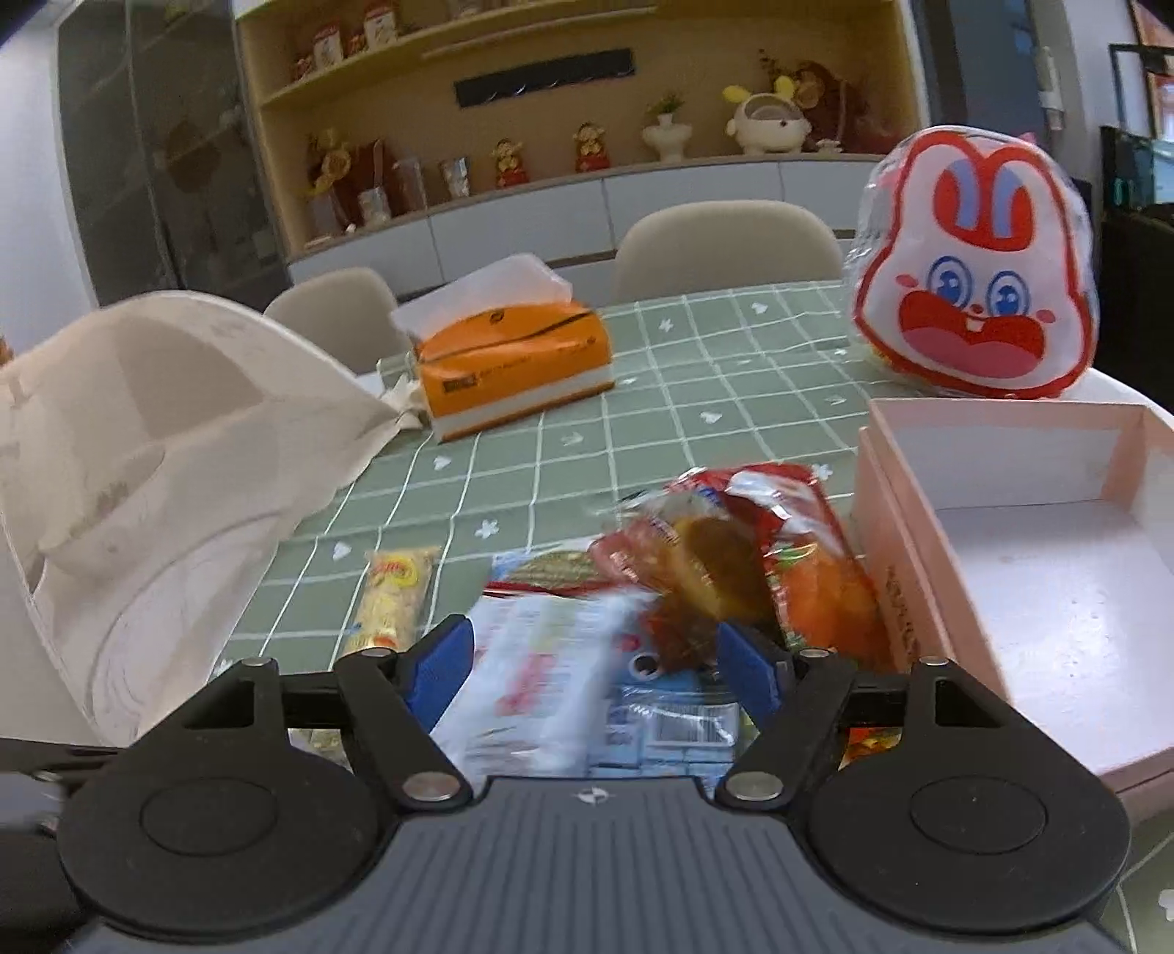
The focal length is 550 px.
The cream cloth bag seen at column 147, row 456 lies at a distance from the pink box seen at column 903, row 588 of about 554 mm.
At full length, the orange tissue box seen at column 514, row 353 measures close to 153 mm.
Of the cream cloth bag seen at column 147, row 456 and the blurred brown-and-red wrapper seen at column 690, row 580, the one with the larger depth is the cream cloth bag.
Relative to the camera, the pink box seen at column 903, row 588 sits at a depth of 176 mm.
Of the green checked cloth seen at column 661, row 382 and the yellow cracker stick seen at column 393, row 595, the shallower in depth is the yellow cracker stick.
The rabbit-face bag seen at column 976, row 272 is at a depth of 296 mm.
